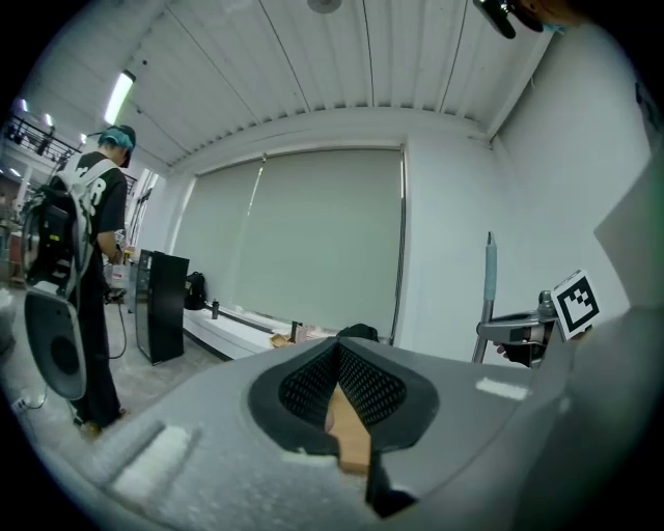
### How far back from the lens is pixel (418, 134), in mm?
1183 mm

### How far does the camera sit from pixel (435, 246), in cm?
104.5 cm

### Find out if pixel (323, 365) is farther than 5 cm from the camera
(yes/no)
yes

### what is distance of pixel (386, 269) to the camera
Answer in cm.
131.2 cm

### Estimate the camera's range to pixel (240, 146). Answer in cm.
162.8 cm

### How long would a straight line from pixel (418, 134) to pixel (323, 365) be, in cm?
192.4 cm

